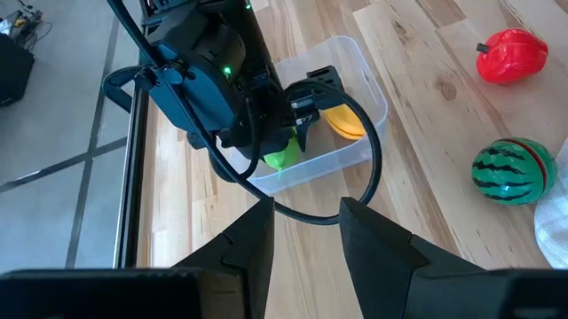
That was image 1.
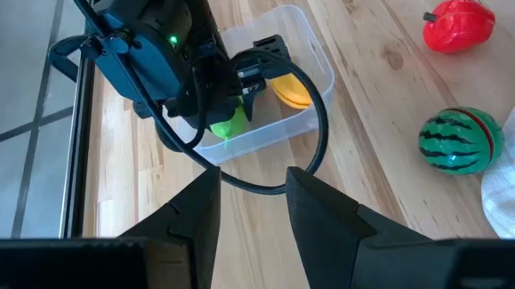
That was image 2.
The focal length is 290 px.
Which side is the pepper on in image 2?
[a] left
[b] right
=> [b] right
